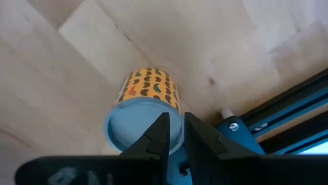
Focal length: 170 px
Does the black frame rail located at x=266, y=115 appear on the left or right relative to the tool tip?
right
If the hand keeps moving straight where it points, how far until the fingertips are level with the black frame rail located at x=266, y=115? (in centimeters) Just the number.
5.7
